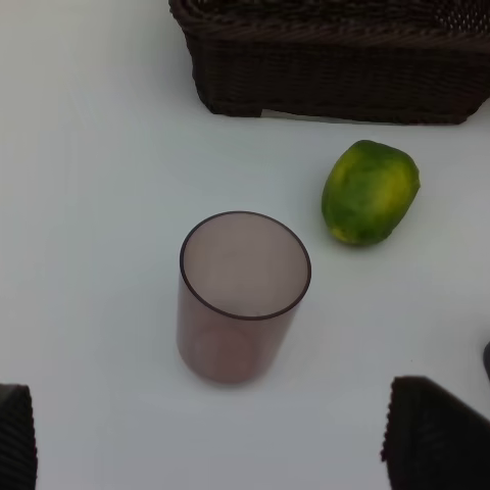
Side to side, the width of the green fruit is about 2.4 inches.
The distance of the green fruit at x=370, y=192 from the dark basket at x=342, y=71 is about 4.6 inches.
Between the translucent mauve cup and the dark basket, the one more in the foreground is the translucent mauve cup.
The green fruit sits 16.8 inches from the camera.
